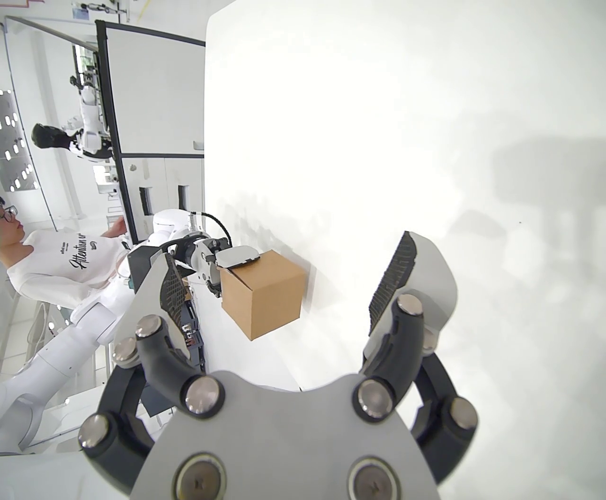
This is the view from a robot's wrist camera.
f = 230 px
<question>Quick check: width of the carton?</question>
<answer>0.095 m.</answer>
